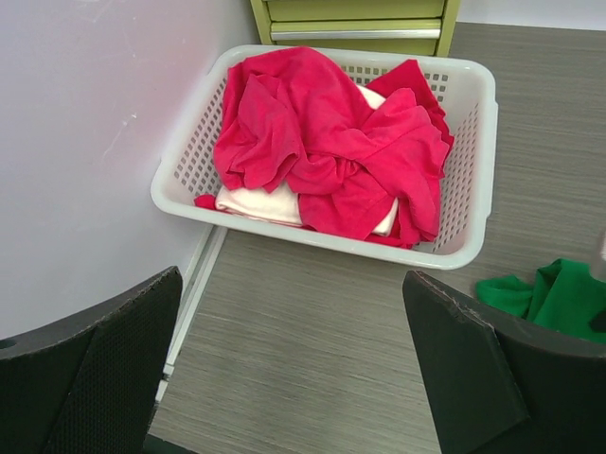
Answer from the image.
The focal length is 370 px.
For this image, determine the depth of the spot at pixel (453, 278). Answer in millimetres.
Maybe 424 mm.
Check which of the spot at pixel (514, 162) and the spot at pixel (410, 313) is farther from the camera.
The spot at pixel (514, 162), by depth.
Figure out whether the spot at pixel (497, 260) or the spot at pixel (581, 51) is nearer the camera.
The spot at pixel (497, 260) is closest.
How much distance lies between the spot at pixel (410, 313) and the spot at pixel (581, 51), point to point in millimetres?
My estimate is 628 mm.
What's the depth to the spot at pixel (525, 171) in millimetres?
Roughly 471 mm.
